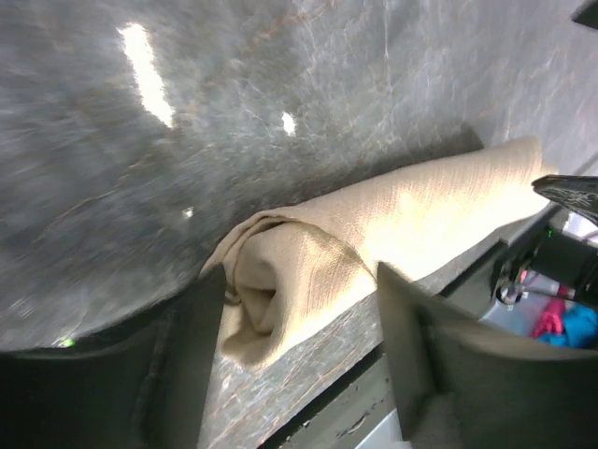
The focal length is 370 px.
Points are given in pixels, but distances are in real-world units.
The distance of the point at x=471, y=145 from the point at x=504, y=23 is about 7.7 cm.
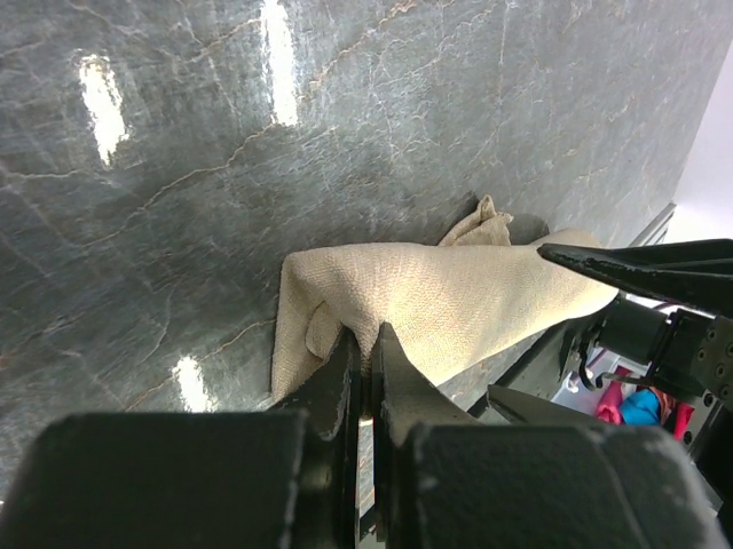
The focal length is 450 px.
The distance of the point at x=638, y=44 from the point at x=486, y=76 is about 19.3 cm.
